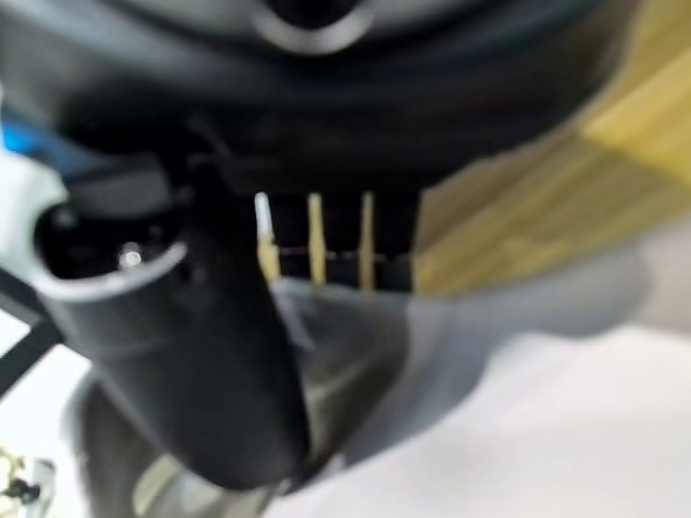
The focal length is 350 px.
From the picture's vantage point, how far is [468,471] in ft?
0.281

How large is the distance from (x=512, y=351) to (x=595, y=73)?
0.076 metres

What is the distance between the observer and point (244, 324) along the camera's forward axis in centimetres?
5.9

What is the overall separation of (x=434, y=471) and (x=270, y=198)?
0.090 m

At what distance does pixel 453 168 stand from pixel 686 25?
0.133 metres

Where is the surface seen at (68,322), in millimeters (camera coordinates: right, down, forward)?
(-40, 9, 50)

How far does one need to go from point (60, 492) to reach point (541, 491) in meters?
0.110

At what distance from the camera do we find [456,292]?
0.606 ft

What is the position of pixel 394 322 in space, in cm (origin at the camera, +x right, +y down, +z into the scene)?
(1.5, 1.9, 10.8)

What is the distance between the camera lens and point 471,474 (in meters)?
0.085

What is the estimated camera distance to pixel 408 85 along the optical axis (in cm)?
4.6

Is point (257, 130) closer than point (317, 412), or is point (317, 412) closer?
point (257, 130)

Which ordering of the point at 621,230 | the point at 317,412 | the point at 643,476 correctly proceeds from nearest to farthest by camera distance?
the point at 643,476 → the point at 317,412 → the point at 621,230

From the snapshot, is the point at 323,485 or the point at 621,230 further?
the point at 621,230

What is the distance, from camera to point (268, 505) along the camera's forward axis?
0.293 feet

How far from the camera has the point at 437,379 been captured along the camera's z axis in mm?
100

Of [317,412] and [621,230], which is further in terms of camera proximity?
[621,230]

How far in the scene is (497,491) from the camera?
0.271 ft

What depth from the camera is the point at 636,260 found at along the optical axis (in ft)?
0.391

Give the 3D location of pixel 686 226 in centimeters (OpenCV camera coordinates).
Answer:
(11.3, -1.1, 12.0)

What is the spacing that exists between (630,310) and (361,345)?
0.080 metres

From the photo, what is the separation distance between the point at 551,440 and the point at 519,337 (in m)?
0.027

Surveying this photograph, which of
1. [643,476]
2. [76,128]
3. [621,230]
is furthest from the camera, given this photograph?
[621,230]
